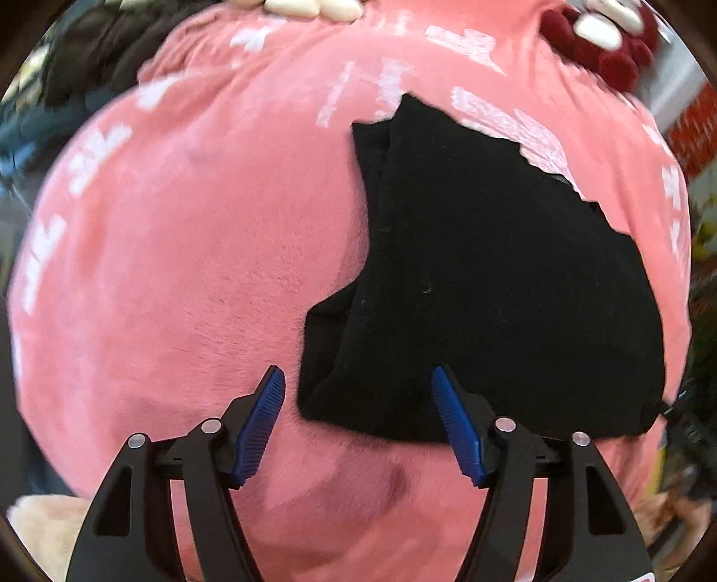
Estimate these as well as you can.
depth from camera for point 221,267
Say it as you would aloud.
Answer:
One hundred fifty-eight millimetres.
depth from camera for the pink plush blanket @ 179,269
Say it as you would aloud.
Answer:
One hundred fifty-six millimetres.
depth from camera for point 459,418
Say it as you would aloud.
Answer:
Eighty-three millimetres.
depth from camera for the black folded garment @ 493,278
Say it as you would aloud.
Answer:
One hundred sixty-one millimetres.
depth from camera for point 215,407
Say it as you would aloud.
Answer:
One hundred thirty-four millimetres.
